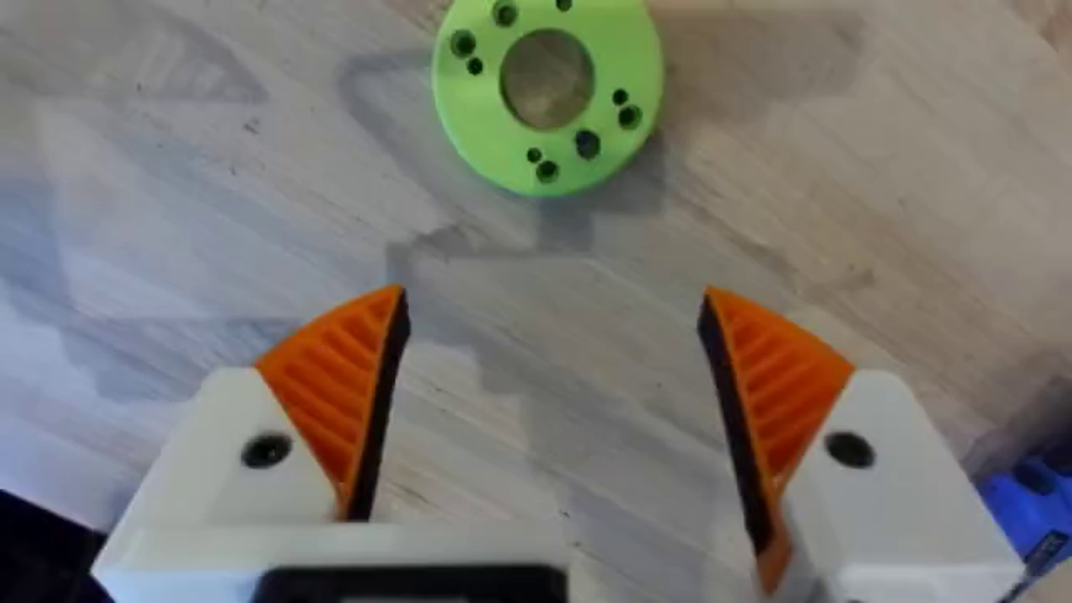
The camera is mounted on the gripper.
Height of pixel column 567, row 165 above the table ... 1.9 cm
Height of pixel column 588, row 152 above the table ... 1.6 cm
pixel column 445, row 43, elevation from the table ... 2.0 cm
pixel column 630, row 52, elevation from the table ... 1.8 cm
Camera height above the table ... 26.7 cm
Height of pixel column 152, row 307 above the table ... 0.0 cm
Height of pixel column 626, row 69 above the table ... 1.8 cm
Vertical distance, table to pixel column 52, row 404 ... 0.0 cm
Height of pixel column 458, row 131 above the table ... 1.9 cm
